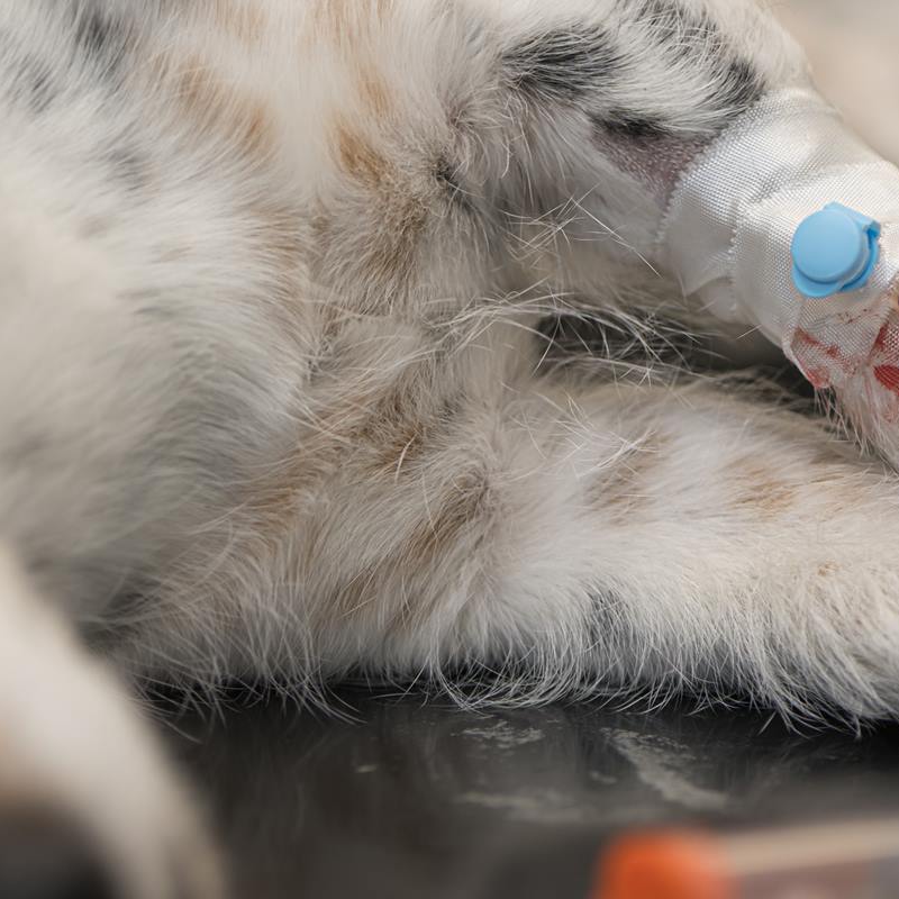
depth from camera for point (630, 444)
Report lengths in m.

~0.247 meters

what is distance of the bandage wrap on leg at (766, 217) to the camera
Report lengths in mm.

~232 millimeters

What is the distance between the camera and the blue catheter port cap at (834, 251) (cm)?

~22.3 centimeters

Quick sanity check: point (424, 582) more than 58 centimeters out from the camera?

nope

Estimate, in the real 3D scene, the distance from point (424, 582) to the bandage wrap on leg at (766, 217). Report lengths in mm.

~56 millimeters

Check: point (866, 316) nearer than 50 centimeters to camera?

yep

